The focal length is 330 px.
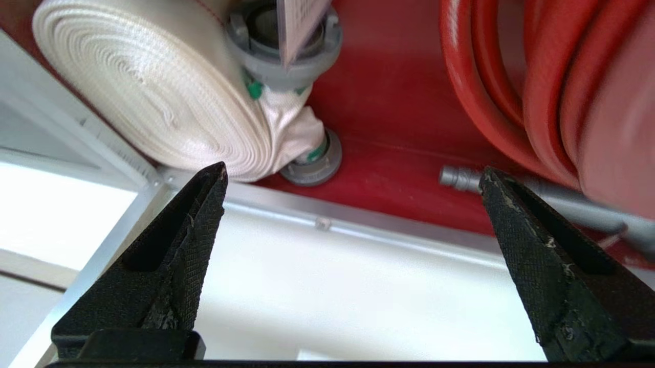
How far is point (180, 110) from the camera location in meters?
0.36

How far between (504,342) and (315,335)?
22.3cm

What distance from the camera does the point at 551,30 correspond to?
0.17m

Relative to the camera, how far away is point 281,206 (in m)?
0.45

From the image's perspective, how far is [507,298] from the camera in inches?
15.99

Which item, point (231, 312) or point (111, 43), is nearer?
point (111, 43)

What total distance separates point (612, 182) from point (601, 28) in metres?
0.11

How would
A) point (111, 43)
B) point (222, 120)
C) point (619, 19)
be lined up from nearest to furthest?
point (619, 19) < point (111, 43) < point (222, 120)

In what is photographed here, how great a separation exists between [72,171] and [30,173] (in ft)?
0.26

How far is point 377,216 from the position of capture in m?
0.43

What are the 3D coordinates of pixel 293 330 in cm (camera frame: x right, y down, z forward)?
(-3.9, 17.7, 39.5)

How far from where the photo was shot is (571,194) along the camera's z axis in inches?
16.08

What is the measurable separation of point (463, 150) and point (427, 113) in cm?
9.6

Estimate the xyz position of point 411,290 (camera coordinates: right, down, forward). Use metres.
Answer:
(0.106, 0.135, 0.414)

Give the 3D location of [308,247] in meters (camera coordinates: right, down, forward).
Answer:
(-0.024, 0.085, 0.436)

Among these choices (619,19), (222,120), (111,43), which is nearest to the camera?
(619,19)

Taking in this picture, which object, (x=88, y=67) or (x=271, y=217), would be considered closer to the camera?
(x=88, y=67)

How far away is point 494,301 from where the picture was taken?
0.41 meters

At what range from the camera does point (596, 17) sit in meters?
0.16

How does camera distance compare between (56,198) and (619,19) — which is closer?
(619,19)

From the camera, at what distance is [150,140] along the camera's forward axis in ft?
1.42

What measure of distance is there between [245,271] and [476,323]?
0.954 feet

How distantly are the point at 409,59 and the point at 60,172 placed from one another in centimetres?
54.5
